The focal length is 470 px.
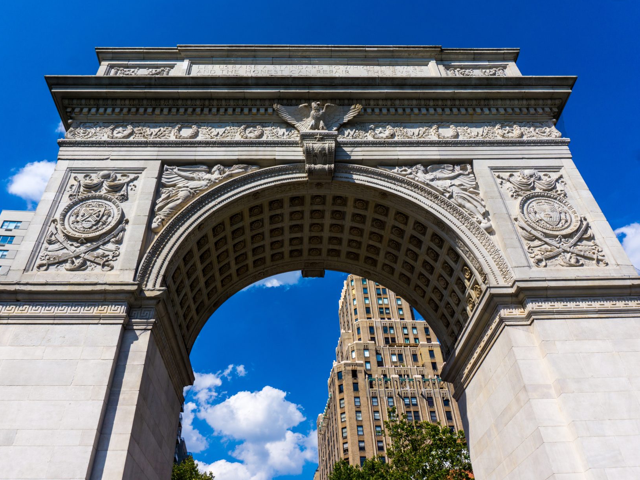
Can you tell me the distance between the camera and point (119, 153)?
1653cm

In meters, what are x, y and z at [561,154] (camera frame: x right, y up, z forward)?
(8.87, 3.14, 17.65)

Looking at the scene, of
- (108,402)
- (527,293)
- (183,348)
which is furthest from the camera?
(183,348)

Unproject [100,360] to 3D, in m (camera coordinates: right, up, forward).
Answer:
(-5.64, -3.08, 11.75)

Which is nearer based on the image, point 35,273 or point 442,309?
point 35,273

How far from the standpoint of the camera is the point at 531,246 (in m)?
15.0

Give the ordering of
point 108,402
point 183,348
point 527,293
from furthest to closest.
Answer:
point 183,348 → point 527,293 → point 108,402

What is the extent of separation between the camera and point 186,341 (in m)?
17.1

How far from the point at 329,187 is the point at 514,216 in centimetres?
628

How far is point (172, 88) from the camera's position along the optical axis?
17985mm

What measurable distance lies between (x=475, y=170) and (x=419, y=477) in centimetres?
2690

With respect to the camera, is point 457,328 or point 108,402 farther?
point 457,328

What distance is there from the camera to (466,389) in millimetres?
16526

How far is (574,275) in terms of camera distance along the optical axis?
46.8 ft

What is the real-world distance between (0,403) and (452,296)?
46.2ft

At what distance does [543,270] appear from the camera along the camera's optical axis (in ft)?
47.0

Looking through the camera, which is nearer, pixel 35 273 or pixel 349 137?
pixel 35 273

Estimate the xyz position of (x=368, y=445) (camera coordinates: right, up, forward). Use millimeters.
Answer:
(7752, -33202, 75776)

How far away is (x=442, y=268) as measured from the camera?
1712cm

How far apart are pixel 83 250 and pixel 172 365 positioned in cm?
459

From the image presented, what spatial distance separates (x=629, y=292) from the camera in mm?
13817

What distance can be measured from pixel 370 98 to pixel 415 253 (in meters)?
6.33

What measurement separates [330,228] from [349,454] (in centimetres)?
6601
